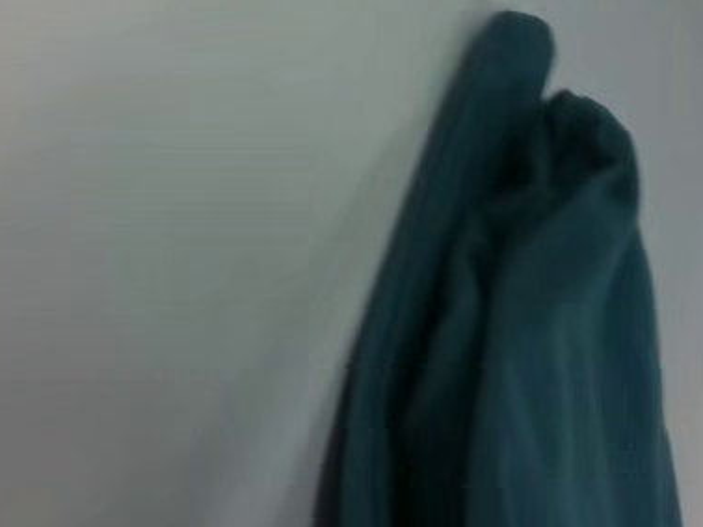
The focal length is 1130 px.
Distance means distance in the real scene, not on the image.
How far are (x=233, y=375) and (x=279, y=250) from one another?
25 mm

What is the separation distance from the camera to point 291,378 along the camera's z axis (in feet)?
0.61

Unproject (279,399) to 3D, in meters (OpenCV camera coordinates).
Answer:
(-0.012, 0.022, 0.183)

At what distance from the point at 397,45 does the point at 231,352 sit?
9.4 centimetres

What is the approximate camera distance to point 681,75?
587mm

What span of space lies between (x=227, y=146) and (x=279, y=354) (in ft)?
0.12

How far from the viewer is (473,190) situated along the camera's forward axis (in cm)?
25.6

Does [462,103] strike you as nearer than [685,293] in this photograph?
Yes

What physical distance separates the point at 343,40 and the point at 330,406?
0.07 metres

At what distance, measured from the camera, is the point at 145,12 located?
15.2 centimetres

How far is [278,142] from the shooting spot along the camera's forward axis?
18.7cm

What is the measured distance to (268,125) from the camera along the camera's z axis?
18.4 cm

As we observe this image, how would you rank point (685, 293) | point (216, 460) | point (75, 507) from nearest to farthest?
point (75, 507) < point (216, 460) < point (685, 293)

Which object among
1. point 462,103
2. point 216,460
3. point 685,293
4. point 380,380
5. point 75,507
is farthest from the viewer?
point 685,293

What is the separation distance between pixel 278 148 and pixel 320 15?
0.03 metres

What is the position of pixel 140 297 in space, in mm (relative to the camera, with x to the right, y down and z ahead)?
(-28, 4, 149)

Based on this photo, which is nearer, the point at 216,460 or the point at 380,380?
the point at 216,460

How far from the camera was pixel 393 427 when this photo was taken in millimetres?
211

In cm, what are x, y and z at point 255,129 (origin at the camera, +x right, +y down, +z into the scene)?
(-1.5, -2.1, 17.9)

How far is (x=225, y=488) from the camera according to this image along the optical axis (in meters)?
0.17

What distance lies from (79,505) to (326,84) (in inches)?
3.82

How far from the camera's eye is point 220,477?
0.542ft

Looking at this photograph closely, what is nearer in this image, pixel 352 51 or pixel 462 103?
pixel 352 51
